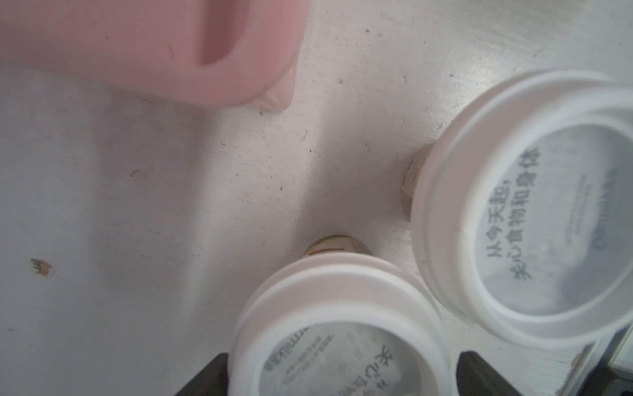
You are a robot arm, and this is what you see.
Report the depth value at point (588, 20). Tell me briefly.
The distance from the camera to point (588, 20) is 4.7 in.

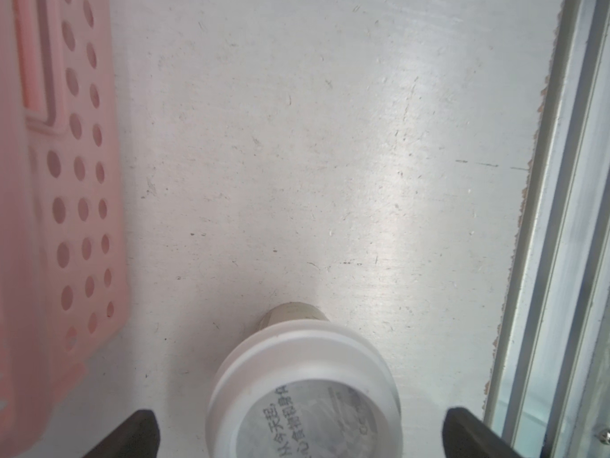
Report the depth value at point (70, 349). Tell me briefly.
The distance from the camera to point (70, 349) is 4.0 in.

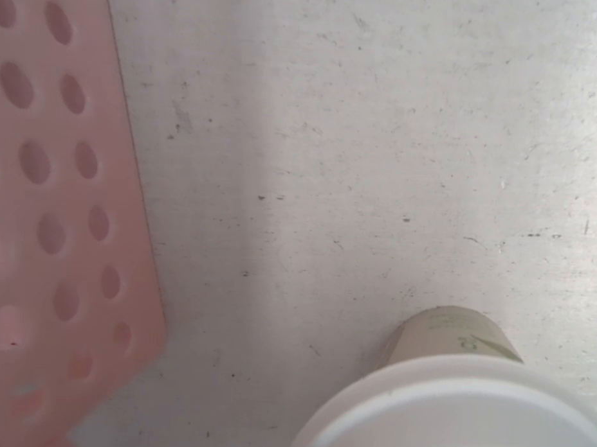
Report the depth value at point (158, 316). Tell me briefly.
The distance from the camera to point (158, 316) is 6.1 in.

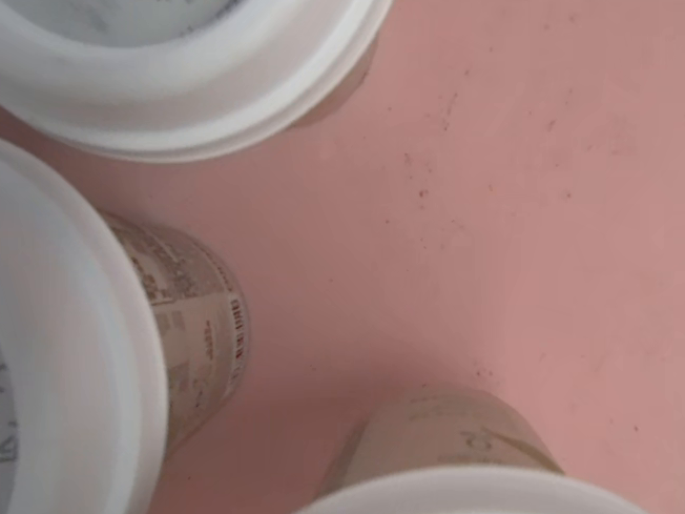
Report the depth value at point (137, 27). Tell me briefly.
The distance from the camera to point (137, 27) is 3.7 in.

